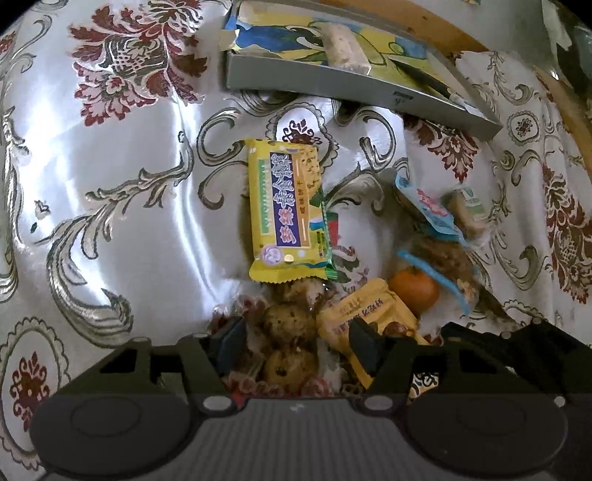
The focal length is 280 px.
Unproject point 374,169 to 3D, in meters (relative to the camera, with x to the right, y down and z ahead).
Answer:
(0.065, -0.074, 0.221)

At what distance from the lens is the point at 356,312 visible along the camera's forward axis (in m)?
0.178

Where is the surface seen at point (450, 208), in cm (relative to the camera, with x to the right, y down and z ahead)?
(15.5, -4.9, 24.8)

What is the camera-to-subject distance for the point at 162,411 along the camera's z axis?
0.052m

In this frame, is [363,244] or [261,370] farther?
[363,244]

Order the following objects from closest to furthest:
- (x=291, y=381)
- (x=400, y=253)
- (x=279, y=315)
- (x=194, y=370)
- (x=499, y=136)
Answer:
(x=194, y=370)
(x=291, y=381)
(x=279, y=315)
(x=400, y=253)
(x=499, y=136)

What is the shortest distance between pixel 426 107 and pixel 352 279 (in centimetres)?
20.8

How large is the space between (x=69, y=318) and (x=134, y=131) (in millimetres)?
136

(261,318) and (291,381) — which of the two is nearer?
(291,381)

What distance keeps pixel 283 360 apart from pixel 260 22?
15.91 inches

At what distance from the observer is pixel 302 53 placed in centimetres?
25.8

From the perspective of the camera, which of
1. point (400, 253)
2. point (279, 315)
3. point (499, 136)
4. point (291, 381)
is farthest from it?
point (499, 136)

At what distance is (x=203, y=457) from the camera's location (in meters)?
0.041

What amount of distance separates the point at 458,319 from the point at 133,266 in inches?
8.71

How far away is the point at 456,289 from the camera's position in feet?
0.555

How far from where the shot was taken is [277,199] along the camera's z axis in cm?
17.5

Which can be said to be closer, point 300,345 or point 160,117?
point 300,345

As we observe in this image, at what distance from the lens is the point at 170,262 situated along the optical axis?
143mm

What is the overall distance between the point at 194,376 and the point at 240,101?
24.0 centimetres

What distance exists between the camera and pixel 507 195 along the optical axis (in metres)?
0.282

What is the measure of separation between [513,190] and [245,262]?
1.145ft

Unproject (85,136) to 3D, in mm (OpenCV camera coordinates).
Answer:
(-151, -85, 137)

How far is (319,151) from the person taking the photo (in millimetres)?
214
